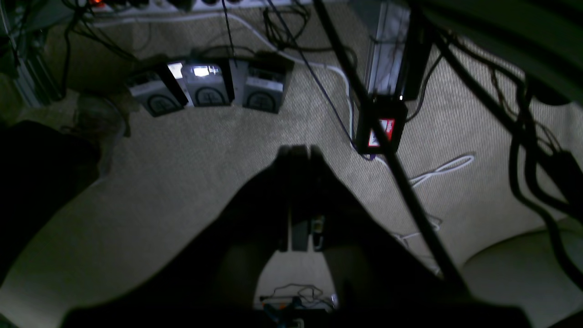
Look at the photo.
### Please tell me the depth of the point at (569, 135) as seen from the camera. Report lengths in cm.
Around 64.4 cm.

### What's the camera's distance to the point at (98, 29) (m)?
Around 0.533 m.

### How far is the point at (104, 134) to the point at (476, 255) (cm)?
Around 137.9 cm.

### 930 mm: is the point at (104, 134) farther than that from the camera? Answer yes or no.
No.

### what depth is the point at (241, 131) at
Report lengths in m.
Around 0.684 m.

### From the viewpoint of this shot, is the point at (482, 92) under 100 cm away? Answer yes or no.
Yes.

